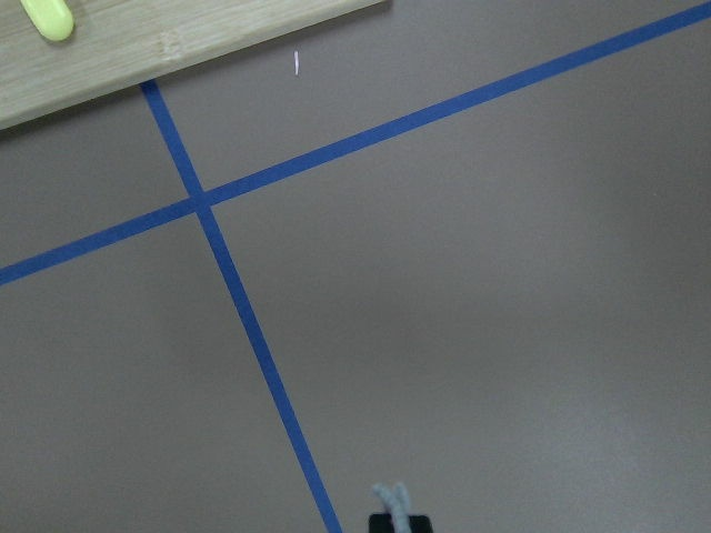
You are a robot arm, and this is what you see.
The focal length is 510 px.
Seen from the camera, pixel (102, 89) lies at a depth of 12.4 in.
The range from the camera to pixel (343, 431) is 14.5 in.
Pixel (284, 222) sits 13.6 in from the camera.
